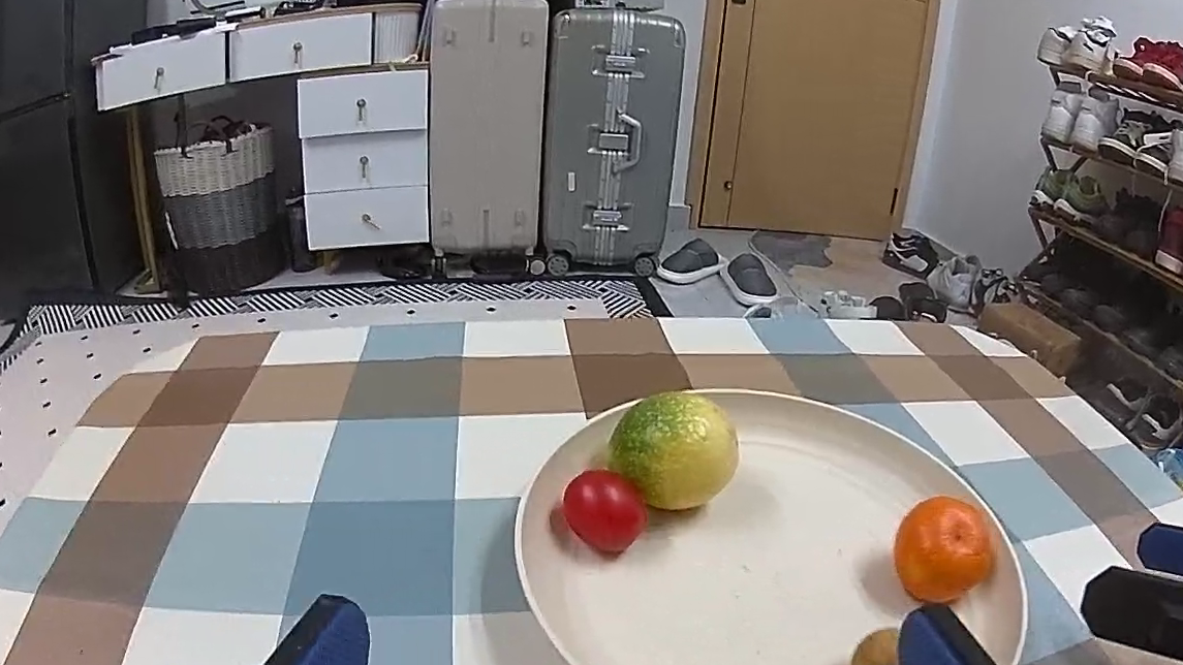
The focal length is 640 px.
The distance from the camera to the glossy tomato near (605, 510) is 228 mm.
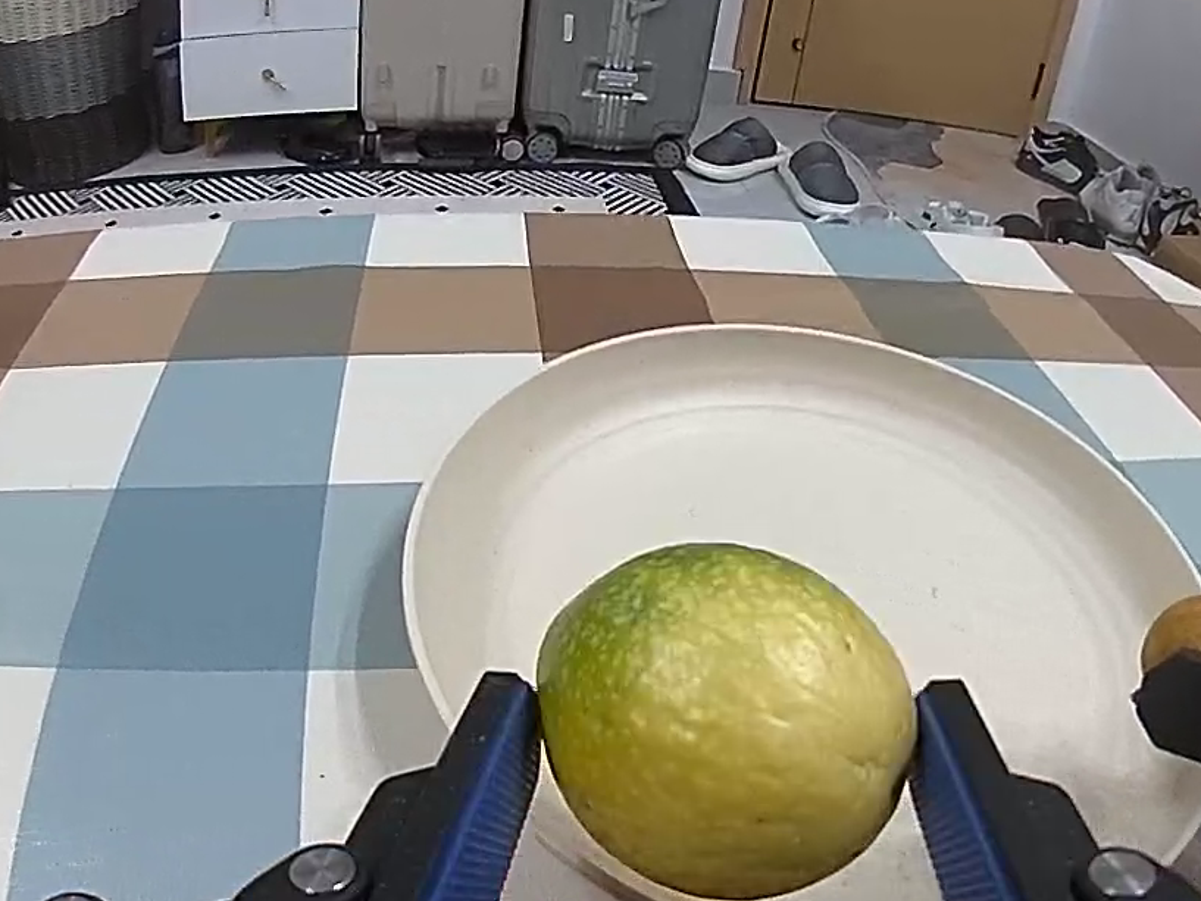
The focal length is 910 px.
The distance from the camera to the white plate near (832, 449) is 272 mm.
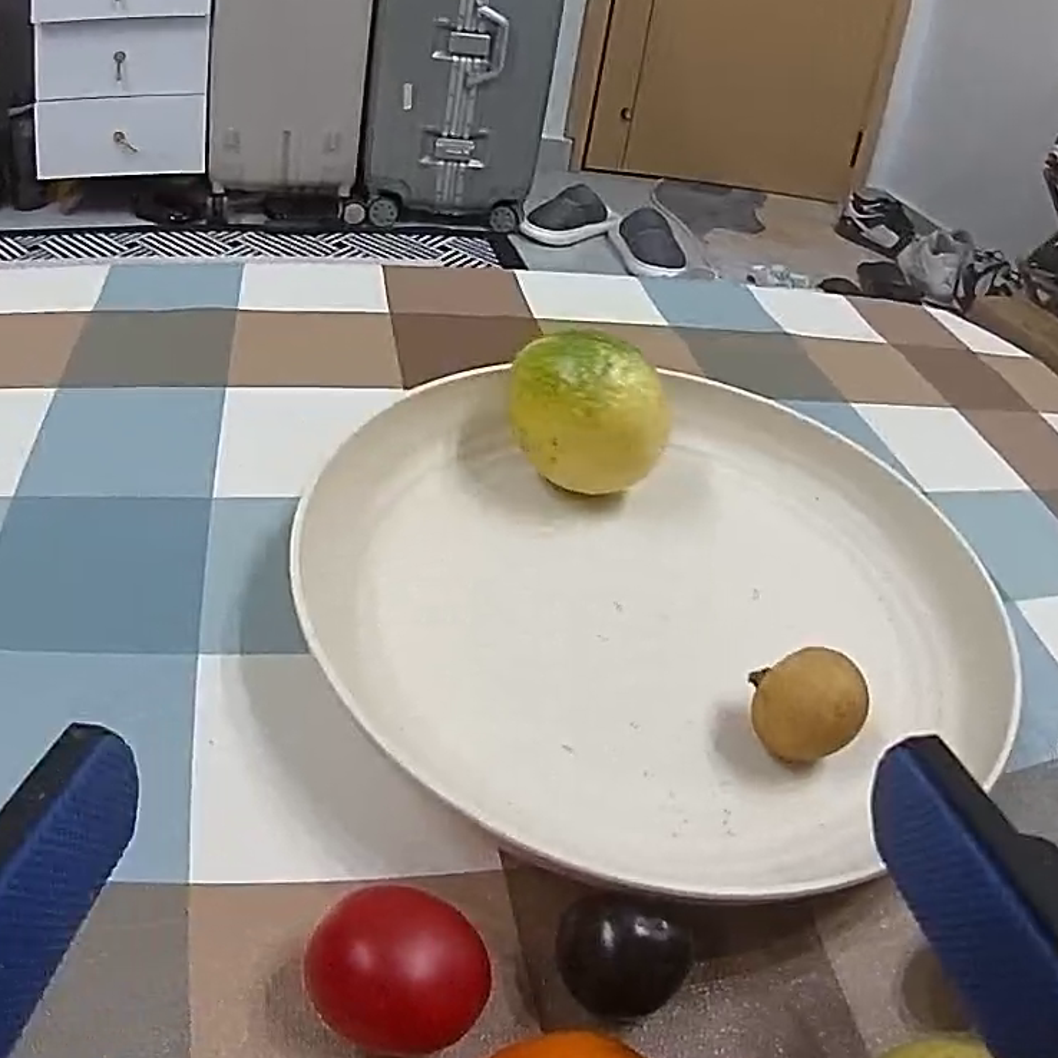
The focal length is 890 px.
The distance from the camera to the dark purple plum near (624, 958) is 140 mm.
